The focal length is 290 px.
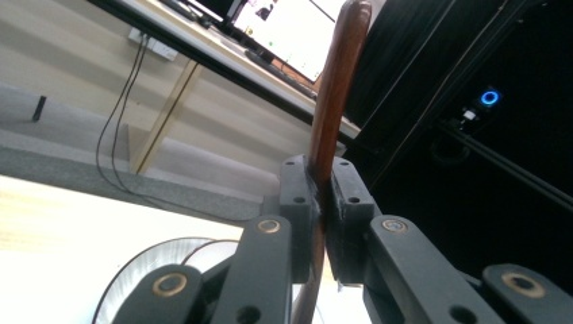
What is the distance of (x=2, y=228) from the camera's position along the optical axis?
22.7 cm

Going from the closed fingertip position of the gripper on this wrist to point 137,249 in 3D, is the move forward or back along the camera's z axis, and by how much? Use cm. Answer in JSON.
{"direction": "forward", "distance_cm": 17.1}

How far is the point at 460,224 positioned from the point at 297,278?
1.454 meters

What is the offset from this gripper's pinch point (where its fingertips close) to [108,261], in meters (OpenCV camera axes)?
(-0.153, 0.072, 0.121)

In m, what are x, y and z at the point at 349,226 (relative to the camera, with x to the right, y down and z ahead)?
(0.017, 0.017, 0.078)

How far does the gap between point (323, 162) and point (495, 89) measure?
1.555m

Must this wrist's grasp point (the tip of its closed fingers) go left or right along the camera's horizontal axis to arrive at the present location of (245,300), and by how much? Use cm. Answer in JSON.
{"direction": "left", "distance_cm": 1.7}

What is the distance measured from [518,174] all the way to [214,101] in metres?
1.321

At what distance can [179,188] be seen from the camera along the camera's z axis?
1.562 m

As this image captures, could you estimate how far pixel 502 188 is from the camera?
122.3 centimetres

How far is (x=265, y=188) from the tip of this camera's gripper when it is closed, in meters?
2.072

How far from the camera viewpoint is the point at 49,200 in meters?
0.270

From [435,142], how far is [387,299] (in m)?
1.594

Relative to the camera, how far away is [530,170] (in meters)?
1.150

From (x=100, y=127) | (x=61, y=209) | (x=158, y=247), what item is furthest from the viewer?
(x=100, y=127)

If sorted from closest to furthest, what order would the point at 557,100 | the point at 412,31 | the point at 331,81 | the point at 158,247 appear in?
the point at 331,81
the point at 158,247
the point at 557,100
the point at 412,31

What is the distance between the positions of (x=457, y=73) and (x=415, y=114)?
236 millimetres

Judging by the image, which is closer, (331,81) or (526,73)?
(331,81)

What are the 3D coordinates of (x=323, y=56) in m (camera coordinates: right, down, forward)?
(0.231, -0.665, 1.831)

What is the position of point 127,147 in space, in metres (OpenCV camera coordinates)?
(-0.814, -0.074, 1.495)

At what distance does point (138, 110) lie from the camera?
4.060ft

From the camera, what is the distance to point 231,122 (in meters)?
1.488

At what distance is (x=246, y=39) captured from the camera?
1.596 metres

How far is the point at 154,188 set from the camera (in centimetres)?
143.7

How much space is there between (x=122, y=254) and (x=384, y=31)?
6.280ft

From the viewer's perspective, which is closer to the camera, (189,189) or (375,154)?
(375,154)

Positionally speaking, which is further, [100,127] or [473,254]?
[100,127]
